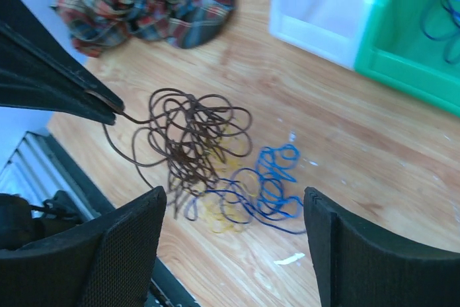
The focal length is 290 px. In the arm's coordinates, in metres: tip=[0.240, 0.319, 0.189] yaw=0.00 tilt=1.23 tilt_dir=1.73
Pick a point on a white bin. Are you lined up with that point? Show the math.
White bin: at (318, 16)
Where the gripper would land if it went straight down: (311, 224)
Gap right in the image ~ 0.030 m
Gap up in the image ~ 0.258 m
Image right, in the arm's axes = (cos(yaw), sin(yaw)) = (cos(0.00), sin(0.00)) = (1.000, 0.000)
Image up, in the arm's axes = (-sin(yaw), cos(yaw)) = (0.000, 1.000)
Move = gap right * image right + gap up * image up = 0.030 * (1.000, 0.000) + 0.258 * (0.000, 1.000) = (0.030, 0.258) m
New position = tip + move = (0.240, 0.319) + (0.030, 0.258) = (0.270, 0.577) m
Distance to move = sqrt(0.030**2 + 0.258**2) = 0.260 m
Lined up (within 0.02 m)? 0.260 >= 0.02, so no
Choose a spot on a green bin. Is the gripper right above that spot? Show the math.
Green bin: at (400, 59)
Where the gripper would land if it went straight down: (311, 224)
Gap right in the image ~ 0.104 m
Gap up in the image ~ 0.139 m
Image right, in the arm's axes = (cos(yaw), sin(yaw)) = (cos(0.00), sin(0.00)) = (1.000, 0.000)
Image up, in the arm's axes = (-sin(yaw), cos(yaw)) = (0.000, 1.000)
Move = gap right * image right + gap up * image up = 0.104 * (1.000, 0.000) + 0.139 * (0.000, 1.000) = (0.104, 0.139) m
New position = tip + move = (0.240, 0.319) + (0.104, 0.139) = (0.344, 0.458) m
Distance to move = sqrt(0.104**2 + 0.139**2) = 0.174 m
Lined up (within 0.02 m)? 0.174 >= 0.02, so no
